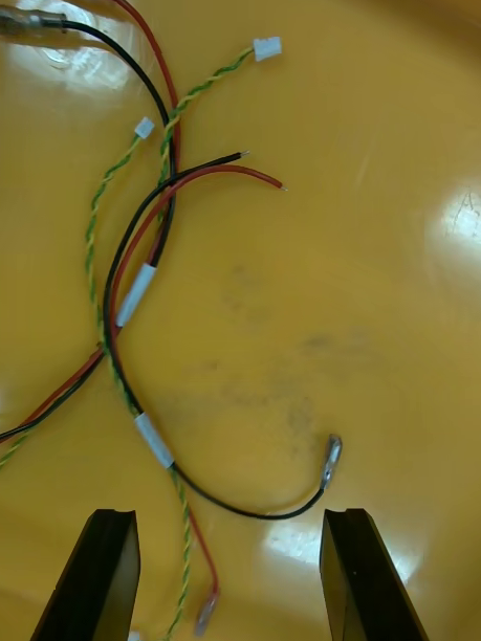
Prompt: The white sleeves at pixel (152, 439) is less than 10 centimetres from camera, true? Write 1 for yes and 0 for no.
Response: 0

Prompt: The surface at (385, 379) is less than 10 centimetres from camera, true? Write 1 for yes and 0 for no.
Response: 0

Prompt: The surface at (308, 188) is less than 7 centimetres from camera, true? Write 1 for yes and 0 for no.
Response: 0

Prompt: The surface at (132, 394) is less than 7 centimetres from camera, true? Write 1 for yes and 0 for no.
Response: 0

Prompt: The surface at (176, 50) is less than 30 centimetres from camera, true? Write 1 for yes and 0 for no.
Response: 1

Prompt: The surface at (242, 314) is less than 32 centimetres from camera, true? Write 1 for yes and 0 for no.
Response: 1

